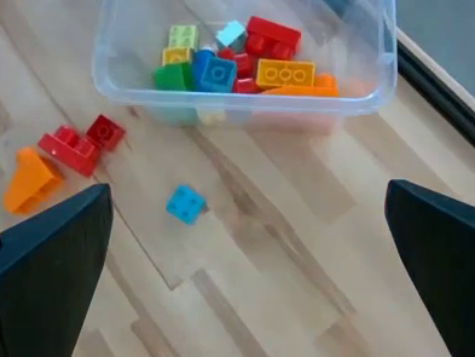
> Ignore everything else; how wide is the small blue block @ (187, 201)? Roughly is fine.
4 centimetres.
